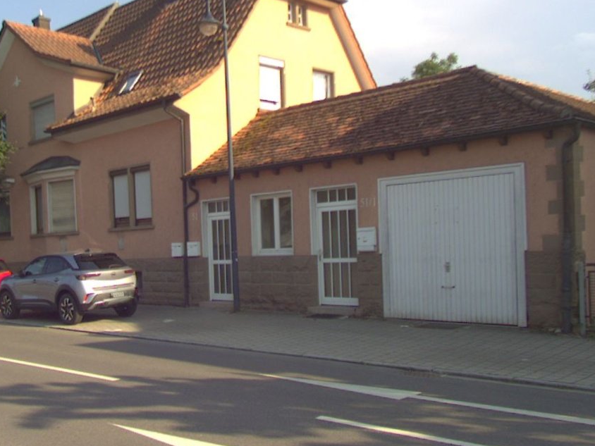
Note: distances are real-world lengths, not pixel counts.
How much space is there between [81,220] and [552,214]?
1267 centimetres

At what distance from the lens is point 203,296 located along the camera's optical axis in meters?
16.5

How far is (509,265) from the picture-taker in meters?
12.3

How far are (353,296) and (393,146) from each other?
3.01 metres

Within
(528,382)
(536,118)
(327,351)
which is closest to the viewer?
(528,382)

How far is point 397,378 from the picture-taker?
8.62m

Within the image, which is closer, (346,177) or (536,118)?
(536,118)

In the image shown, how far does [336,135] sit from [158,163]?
4906 mm

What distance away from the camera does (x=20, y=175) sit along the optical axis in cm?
2161

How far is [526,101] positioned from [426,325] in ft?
12.9

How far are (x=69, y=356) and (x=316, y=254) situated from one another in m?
6.06

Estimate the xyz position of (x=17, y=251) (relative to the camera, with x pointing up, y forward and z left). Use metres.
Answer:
(-0.88, 21.91, 9.15)

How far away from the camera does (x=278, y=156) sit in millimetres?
15165

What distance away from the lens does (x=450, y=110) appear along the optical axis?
13.7 m

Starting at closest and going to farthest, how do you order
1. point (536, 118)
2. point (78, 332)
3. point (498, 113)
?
point (536, 118)
point (498, 113)
point (78, 332)

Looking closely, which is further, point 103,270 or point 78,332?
point 103,270

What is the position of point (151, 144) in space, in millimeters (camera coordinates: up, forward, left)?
(1959, 17645, 3701)

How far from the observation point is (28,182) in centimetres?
2123

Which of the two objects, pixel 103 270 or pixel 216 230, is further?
pixel 216 230

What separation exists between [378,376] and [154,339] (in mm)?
4928

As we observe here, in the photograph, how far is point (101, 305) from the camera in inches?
572

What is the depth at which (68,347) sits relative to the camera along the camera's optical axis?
37.0 ft

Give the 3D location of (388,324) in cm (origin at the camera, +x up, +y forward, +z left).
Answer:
(-174, 1284, -153)
